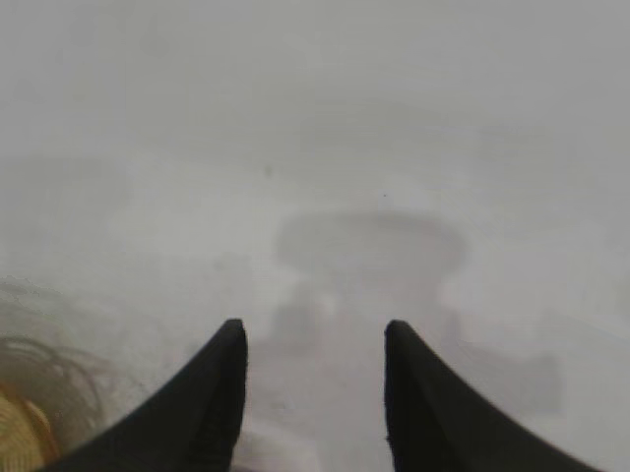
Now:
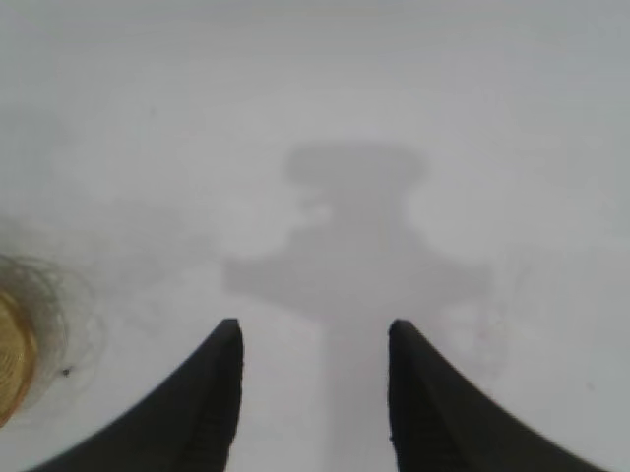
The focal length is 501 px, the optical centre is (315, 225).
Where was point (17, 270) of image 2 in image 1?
[56, 368]
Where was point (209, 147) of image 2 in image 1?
[334, 212]
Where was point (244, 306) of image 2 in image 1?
[371, 447]
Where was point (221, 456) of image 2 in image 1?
on the gripper
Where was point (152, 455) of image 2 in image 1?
on the gripper
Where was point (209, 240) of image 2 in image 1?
[325, 343]
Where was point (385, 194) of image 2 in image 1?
[588, 293]
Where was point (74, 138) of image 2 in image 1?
[155, 192]
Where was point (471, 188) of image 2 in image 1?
out of view
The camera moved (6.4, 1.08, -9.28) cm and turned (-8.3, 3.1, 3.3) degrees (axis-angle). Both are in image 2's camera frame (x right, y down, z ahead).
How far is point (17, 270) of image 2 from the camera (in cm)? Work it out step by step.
Match in image 1: (56, 368)
Lens distortion: small
With the camera's turn undone = (56, 368) rotated by (8.3, -3.1, -3.3) degrees = (36, 310)
Parallax in y = 310 - 270 = 40 px
Pixels from centre = 310 - 225 = 85 px
Depth = (focal length * move down - pixels from centre * move ahead) / parallax = (501 * 1.08 - 85 * (-9.28)) / 40 = (541.08 - (-788.8)) / 40 = 1329.88 / 40 = 33.2 cm
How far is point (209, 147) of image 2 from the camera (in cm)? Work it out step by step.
Match in image 1: (334, 212)
Lens distortion: small
With the camera's turn undone = (334, 212) rotated by (8.3, -3.1, -3.3) degrees = (304, 138)
Parallax in x = 304 - 209 = 95 px
Pixels from centre = 304 - 315 = -11 px
Depth = (focal length * move right - pixels from centre * move ahead) / parallax = (501 * 6.4 - (-11) * (-9.28)) / 95 = (3206.4 - 102.08) / 95 = 3104.32 / 95 = 32.7 cm
